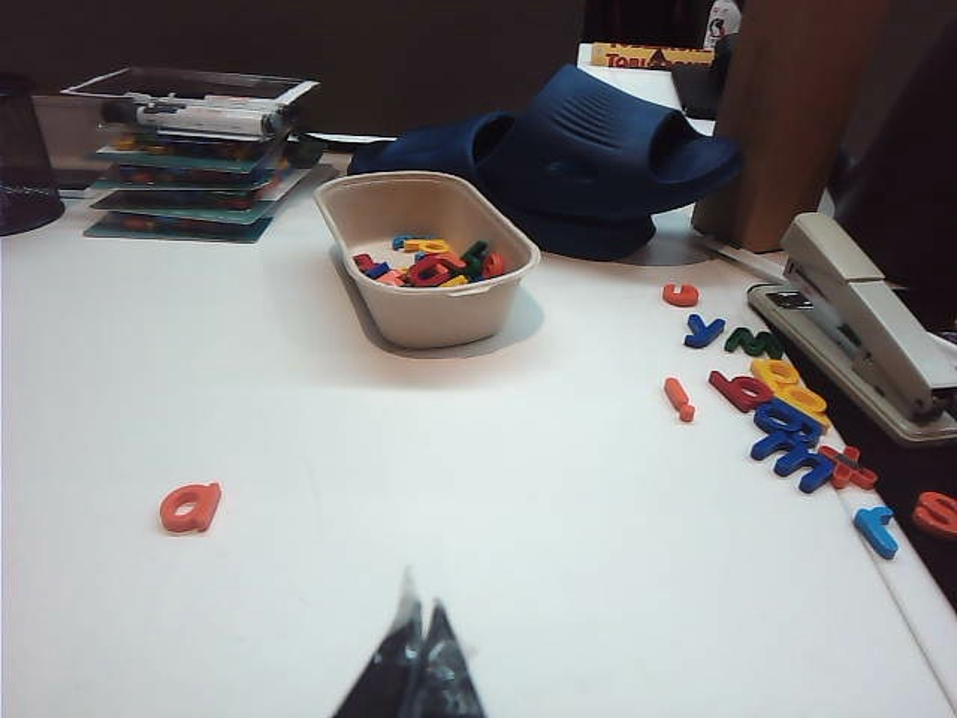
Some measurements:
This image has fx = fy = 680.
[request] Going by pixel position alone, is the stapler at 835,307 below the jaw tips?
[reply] no
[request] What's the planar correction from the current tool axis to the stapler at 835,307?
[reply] right 20.3cm and down 9.9cm
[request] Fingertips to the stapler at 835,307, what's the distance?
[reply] 36.9cm
